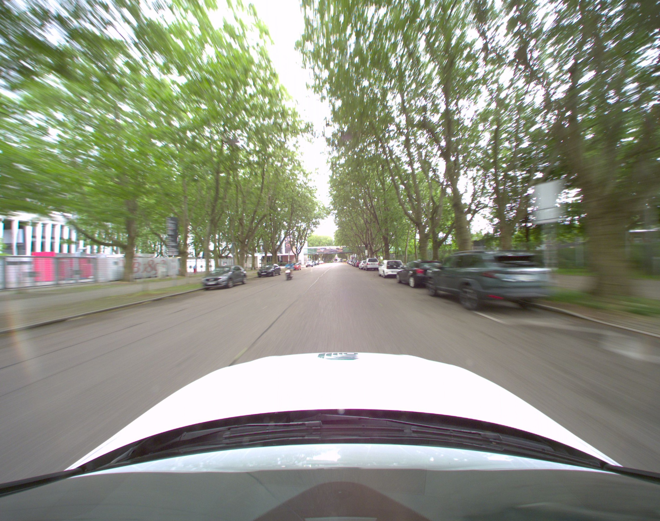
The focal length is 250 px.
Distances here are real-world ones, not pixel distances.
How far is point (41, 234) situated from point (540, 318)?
89033mm

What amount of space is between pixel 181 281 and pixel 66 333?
17.2 m

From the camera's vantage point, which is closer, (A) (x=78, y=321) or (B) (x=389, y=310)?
(B) (x=389, y=310)

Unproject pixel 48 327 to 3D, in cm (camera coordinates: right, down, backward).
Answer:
(-867, 204, -747)

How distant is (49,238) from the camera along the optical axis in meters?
58.3

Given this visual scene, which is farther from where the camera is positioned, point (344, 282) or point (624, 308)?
point (344, 282)

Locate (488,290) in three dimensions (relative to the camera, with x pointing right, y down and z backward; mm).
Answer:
(3925, 802, -6309)

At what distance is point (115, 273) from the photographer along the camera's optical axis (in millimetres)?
26732

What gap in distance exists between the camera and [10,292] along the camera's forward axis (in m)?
16.4

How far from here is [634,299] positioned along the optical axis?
6086 millimetres

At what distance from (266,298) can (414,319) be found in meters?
6.59

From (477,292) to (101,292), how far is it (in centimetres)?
2006

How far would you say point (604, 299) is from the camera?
6176mm

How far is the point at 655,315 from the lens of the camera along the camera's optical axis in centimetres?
537

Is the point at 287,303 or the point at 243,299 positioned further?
the point at 243,299

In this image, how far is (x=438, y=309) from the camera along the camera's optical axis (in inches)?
278

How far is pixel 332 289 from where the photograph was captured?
12.5 meters

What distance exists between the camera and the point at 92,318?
27.5 ft

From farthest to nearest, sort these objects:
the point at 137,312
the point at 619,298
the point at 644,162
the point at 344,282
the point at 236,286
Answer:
1. the point at 236,286
2. the point at 344,282
3. the point at 137,312
4. the point at 619,298
5. the point at 644,162

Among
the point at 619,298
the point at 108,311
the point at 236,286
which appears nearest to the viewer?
the point at 619,298

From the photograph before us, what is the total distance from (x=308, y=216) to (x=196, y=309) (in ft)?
139

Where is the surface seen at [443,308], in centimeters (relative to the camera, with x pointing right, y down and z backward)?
(319, 143, -724)

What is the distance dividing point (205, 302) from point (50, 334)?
4367 mm
